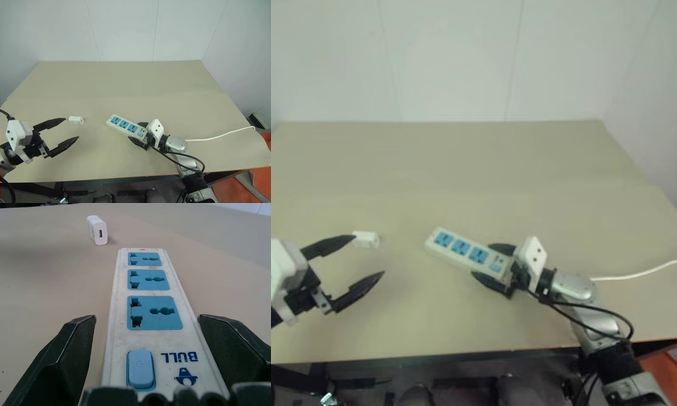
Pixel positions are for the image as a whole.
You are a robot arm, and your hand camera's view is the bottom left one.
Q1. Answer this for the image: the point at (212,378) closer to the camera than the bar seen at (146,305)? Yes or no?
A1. Yes

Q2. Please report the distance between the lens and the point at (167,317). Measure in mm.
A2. About 100 millimetres

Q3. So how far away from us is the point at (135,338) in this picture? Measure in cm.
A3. About 9 centimetres

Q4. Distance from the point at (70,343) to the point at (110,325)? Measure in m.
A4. About 0.03 metres

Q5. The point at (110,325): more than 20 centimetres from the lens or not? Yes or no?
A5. No

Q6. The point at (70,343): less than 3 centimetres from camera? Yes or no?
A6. No

